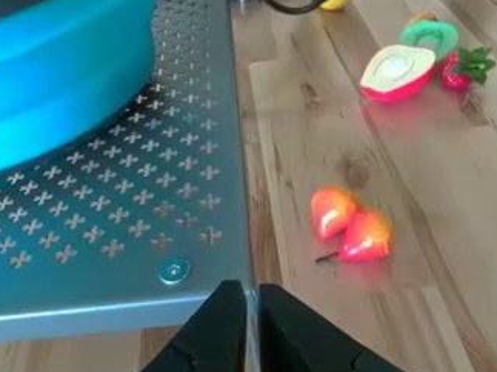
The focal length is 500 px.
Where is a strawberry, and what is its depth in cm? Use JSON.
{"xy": [468, 63], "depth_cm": 41.1}
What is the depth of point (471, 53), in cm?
41.4
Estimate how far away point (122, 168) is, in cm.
18.9
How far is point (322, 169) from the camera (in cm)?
38.2
